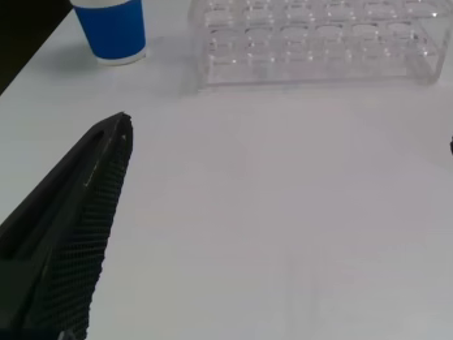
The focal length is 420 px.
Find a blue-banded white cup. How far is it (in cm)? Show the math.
Pixel: (106, 1)
Edge pixels: (78, 19), (141, 9)
Apparent size = √((141 - 78)² + (19 - 9)²) = 64 px
Physical size ≈ 6.4 cm
Depth = focal length × physical size / apparent size = 420 × 6.4 / 64 = 42.0 cm
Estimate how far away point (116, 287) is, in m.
0.257
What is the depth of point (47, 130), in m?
0.376
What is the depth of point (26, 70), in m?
0.459
